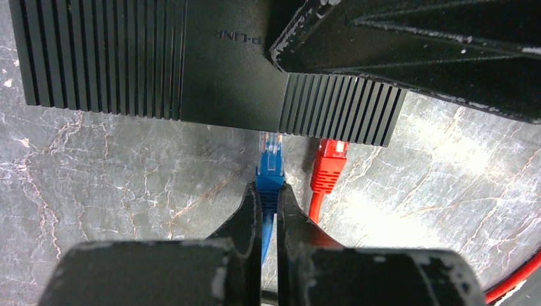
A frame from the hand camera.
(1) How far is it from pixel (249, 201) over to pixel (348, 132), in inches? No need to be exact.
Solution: ~2 inches
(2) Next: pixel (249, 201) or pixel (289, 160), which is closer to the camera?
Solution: Pixel (249, 201)
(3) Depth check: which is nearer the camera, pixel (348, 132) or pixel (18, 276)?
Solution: Pixel (348, 132)
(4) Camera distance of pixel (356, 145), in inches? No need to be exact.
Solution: ~6 inches
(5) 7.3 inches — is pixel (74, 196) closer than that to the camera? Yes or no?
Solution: Yes
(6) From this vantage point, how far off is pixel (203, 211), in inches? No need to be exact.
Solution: ~6 inches
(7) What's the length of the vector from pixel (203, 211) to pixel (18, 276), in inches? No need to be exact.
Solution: ~4 inches
